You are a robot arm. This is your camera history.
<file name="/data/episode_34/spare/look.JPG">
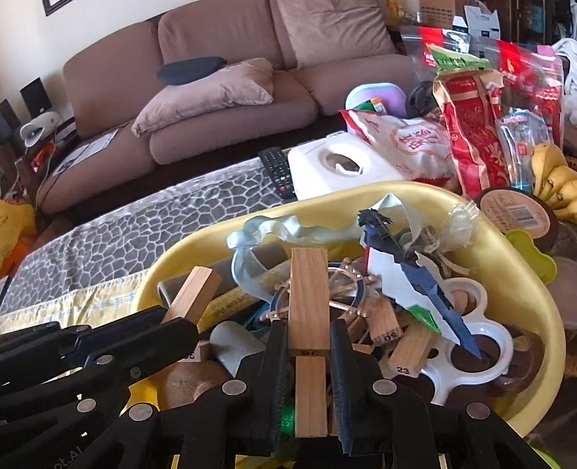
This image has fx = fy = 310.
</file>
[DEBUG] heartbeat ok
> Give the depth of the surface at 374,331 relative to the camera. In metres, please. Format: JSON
{"estimate_m": 0.16}
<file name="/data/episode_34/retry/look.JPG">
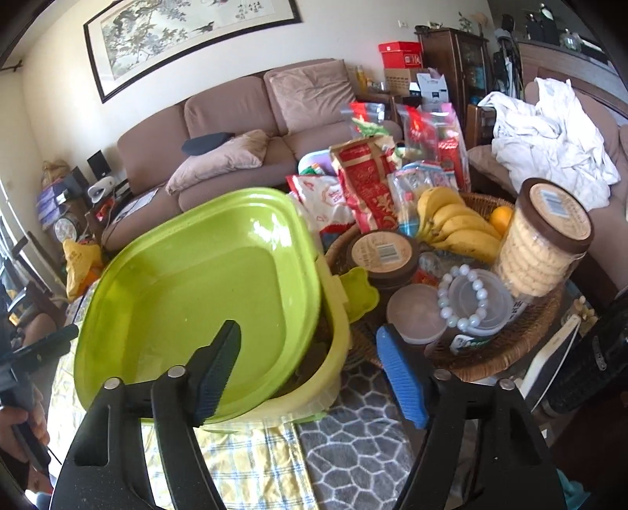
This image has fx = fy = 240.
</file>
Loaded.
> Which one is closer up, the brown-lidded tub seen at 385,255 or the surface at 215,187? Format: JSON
{"estimate": "brown-lidded tub seen at 385,255"}
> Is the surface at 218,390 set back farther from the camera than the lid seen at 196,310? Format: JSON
{"estimate": false}
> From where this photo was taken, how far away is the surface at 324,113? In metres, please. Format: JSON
{"estimate_m": 1.37}
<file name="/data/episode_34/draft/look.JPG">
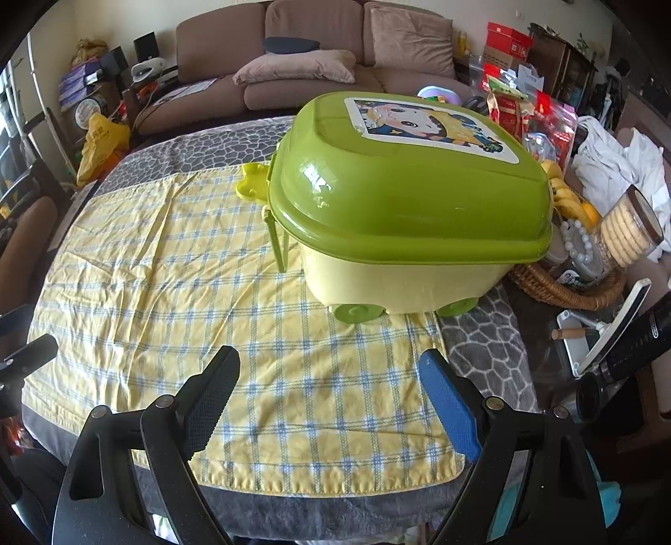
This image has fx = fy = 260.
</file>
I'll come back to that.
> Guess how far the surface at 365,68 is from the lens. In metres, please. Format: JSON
{"estimate_m": 1.04}
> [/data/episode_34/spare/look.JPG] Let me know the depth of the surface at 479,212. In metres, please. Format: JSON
{"estimate_m": 0.18}
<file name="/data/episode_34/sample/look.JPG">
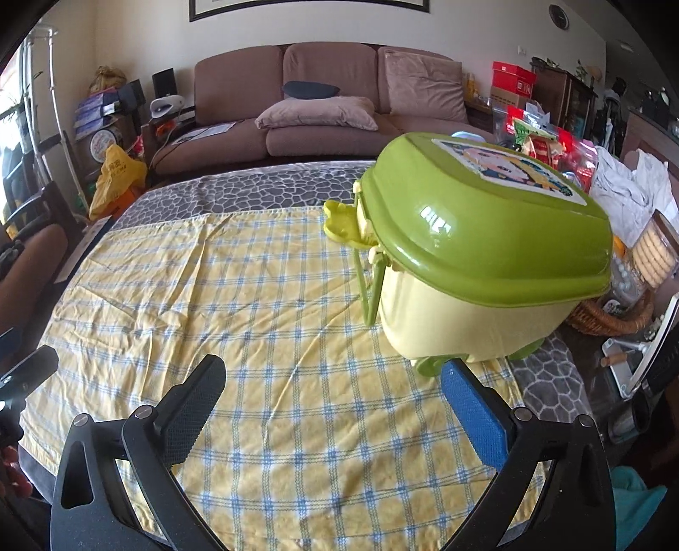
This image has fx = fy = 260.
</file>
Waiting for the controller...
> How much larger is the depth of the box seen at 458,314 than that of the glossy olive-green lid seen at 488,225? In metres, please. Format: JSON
{"estimate_m": 0.04}
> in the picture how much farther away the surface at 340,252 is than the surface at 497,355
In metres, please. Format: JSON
{"estimate_m": 0.15}
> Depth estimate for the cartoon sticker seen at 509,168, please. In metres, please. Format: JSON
{"estimate_m": 0.16}
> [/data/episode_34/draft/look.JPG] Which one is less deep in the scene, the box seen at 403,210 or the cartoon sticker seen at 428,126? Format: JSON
{"estimate": "box"}
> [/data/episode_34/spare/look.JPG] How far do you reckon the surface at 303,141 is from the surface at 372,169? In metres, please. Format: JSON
{"estimate_m": 0.79}
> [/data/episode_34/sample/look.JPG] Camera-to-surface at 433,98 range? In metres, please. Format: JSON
{"estimate_m": 1.19}
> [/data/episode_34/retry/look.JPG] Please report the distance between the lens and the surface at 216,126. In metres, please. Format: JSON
{"estimate_m": 1.37}
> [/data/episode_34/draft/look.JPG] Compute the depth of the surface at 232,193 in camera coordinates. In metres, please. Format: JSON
{"estimate_m": 0.40}
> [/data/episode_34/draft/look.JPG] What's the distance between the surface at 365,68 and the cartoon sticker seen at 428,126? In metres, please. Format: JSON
{"estimate_m": 1.35}
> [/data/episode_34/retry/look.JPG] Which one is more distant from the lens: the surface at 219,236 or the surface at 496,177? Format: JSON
{"estimate": "surface at 496,177"}
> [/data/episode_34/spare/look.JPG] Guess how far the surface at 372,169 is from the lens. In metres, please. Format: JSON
{"estimate_m": 0.36}
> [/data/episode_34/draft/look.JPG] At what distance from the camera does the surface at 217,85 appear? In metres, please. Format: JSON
{"estimate_m": 0.85}
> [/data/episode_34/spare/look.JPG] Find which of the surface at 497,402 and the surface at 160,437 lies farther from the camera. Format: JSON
{"estimate": "surface at 497,402"}
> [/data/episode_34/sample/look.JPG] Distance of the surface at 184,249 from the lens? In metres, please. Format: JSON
{"estimate_m": 0.39}
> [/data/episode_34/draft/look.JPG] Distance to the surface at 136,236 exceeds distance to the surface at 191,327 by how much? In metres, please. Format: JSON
{"estimate_m": 0.08}
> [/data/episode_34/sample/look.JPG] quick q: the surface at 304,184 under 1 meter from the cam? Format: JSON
{"estimate": true}
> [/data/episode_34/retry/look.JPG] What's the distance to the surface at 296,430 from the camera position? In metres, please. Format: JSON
{"estimate_m": 0.25}
